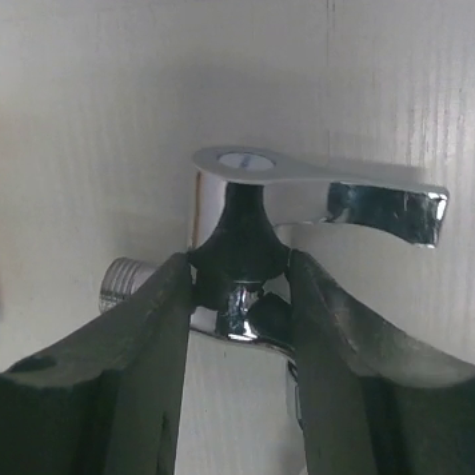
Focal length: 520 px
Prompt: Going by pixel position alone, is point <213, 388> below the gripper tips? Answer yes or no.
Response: yes

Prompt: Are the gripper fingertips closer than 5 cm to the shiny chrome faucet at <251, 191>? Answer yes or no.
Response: yes

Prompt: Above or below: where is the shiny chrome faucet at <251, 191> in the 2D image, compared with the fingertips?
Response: above

